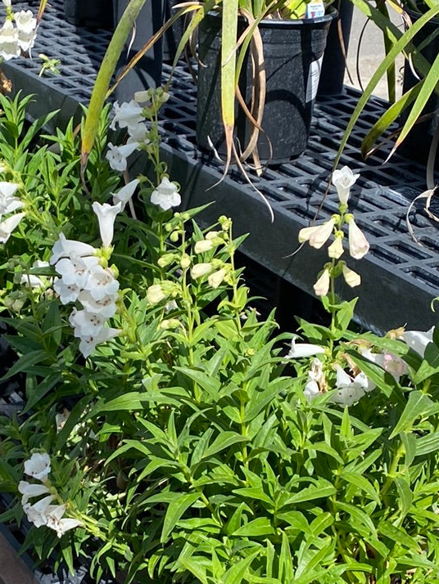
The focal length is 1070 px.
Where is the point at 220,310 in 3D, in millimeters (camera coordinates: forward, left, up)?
(1601, -1, -28)

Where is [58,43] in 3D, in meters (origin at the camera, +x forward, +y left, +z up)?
(2.68, 0.41, 0.63)

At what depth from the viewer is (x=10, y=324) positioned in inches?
69.9

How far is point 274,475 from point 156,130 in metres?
0.67

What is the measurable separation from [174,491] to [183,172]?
727 millimetres

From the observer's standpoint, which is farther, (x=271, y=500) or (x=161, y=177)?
(x=161, y=177)

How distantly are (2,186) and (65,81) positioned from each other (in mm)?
727

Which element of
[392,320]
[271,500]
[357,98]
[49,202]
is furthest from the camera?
[357,98]

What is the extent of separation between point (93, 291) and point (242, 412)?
235 mm

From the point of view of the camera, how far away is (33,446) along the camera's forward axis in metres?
1.63

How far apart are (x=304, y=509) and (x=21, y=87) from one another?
1412 mm

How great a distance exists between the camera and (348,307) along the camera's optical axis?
1.44 metres

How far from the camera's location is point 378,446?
1388 mm

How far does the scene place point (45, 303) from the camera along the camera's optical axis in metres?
1.77

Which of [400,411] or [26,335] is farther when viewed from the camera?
[26,335]

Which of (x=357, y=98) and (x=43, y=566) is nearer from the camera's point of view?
(x=43, y=566)

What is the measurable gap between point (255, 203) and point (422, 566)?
70 cm

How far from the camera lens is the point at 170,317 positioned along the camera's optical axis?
1.51 m

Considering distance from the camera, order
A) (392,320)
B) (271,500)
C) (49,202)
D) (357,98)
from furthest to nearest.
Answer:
(357,98) > (49,202) > (392,320) > (271,500)

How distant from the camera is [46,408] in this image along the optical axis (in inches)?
65.8

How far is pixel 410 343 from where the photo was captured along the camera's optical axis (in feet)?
4.42

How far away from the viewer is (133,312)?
4.89ft

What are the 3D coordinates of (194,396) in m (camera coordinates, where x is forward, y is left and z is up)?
(1.35, 0.03, -0.13)
